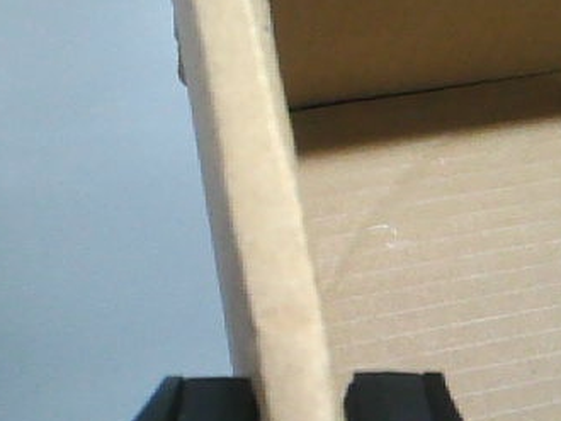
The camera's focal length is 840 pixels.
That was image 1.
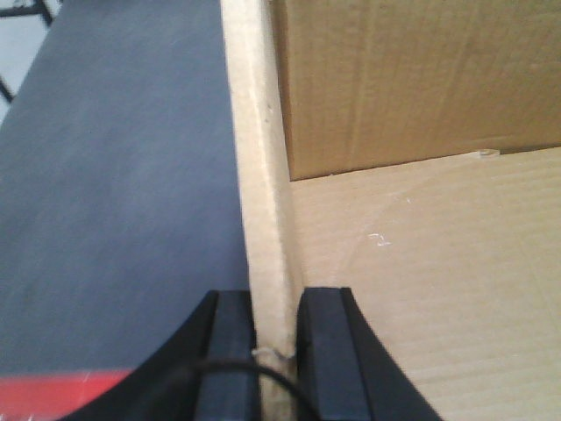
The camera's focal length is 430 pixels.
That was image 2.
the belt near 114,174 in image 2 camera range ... 0.62 metres
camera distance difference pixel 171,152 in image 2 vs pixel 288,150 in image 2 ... 0.34 metres
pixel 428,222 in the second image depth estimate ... 0.31 metres
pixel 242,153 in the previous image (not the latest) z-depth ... 0.11 metres
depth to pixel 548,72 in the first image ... 0.35 metres
